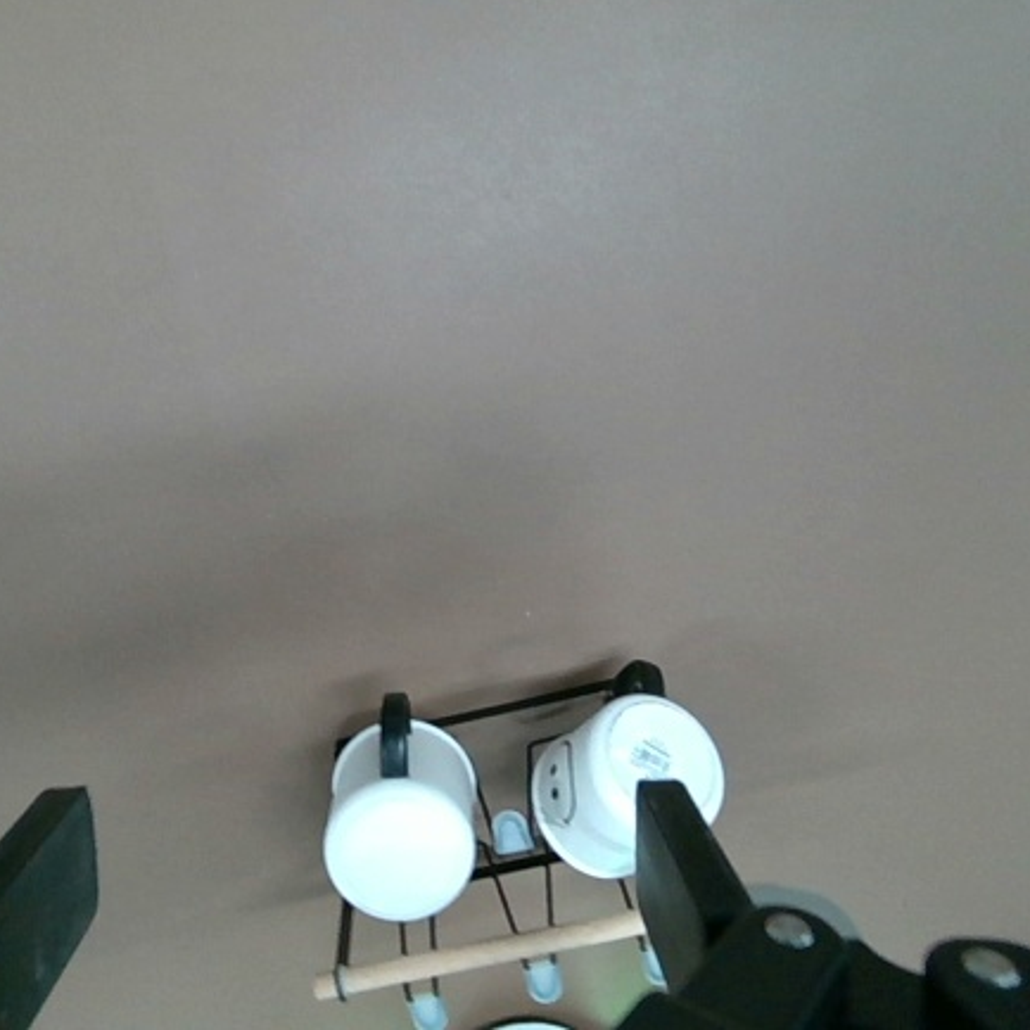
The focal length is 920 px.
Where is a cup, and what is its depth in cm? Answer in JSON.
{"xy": [399, 841], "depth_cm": 51.3}
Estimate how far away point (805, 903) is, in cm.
69.9
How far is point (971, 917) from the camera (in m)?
0.71
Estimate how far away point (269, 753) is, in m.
0.67
